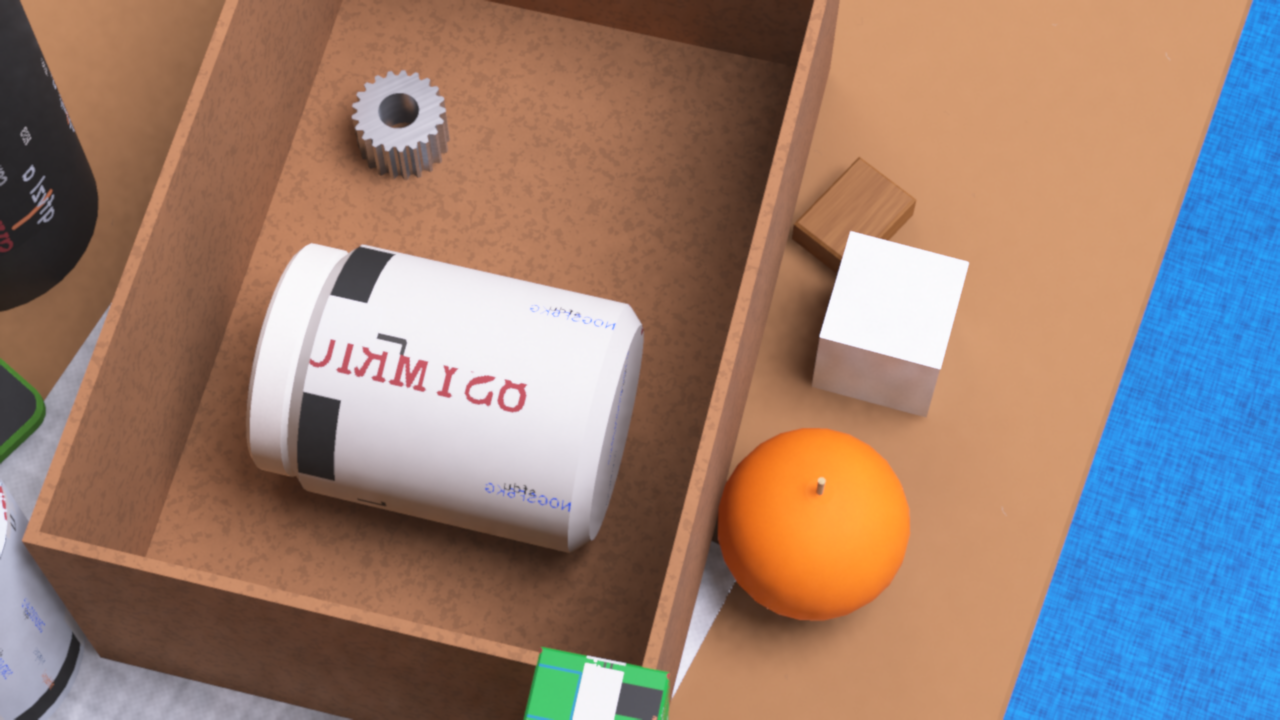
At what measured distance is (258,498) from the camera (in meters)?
0.874

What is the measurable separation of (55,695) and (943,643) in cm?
31.2

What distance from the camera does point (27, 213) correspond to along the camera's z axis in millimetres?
865

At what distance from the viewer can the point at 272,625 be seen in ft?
2.492

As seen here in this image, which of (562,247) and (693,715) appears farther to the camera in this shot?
(562,247)

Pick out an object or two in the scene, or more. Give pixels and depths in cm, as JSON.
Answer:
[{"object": "jar", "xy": [445, 393], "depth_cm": 79.8}, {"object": "gear", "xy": [394, 109], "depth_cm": 92.9}]

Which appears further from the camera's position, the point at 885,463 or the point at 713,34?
the point at 713,34

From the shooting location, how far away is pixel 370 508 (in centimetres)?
87.3

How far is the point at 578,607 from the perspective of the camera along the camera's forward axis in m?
0.857

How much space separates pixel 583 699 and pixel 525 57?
14.22 inches

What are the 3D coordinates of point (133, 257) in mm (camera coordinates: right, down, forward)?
(-165, -33, 784)

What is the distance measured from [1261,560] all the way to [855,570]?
817 millimetres

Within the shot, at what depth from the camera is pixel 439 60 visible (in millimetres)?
951

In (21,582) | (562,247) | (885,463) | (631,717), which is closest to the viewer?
(631,717)

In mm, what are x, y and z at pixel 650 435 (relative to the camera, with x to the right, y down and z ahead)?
(4, 28, 885)

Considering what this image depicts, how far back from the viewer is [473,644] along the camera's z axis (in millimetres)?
730

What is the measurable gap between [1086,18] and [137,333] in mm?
405

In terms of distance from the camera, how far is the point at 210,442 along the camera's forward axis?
0.884 metres
